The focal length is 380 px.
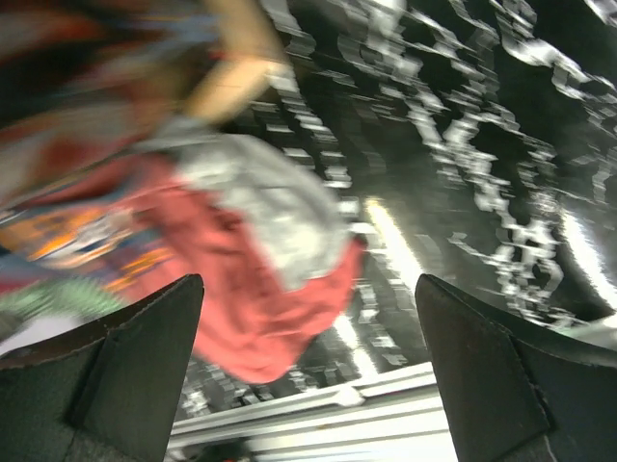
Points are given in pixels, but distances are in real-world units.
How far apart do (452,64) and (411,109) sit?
5.1cm

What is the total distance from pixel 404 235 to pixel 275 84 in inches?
8.51

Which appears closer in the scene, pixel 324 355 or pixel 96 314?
pixel 324 355

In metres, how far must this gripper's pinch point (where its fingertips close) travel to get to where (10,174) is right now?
0.142

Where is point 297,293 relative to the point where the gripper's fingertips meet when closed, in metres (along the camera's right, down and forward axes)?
(-0.017, 0.053, 0.326)

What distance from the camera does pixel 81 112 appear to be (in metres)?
0.203

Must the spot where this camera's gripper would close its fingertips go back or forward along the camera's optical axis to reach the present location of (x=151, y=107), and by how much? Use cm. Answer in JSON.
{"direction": "forward", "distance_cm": 9.6}

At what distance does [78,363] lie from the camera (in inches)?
2.97

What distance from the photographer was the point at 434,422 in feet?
1.468

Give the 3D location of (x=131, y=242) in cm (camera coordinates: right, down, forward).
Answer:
(-20.7, 0.8, 43.1)

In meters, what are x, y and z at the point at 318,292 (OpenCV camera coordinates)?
(0.008, 0.069, 0.461)

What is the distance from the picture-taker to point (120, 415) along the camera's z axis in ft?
0.296

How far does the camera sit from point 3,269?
36.8cm

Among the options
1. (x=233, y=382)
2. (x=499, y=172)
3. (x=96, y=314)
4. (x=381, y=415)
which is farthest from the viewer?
(x=233, y=382)

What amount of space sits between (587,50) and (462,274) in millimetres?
212

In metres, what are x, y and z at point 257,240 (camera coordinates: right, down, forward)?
(-0.063, 0.006, 0.437)

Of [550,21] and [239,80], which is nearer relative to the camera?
[550,21]

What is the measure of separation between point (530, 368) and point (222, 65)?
385 mm

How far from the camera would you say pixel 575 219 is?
31.9cm

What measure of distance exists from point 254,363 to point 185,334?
414 millimetres

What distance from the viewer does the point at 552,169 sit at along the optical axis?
12.43 inches

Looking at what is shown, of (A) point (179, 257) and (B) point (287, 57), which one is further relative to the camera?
(A) point (179, 257)

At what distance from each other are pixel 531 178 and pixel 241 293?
0.335m

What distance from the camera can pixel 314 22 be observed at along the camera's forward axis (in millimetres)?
372

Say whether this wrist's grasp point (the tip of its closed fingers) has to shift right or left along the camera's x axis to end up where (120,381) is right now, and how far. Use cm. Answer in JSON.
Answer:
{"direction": "left", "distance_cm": 4.5}

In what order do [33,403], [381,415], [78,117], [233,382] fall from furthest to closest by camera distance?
[233,382] → [381,415] → [78,117] → [33,403]

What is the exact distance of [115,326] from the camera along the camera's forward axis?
3.70 inches
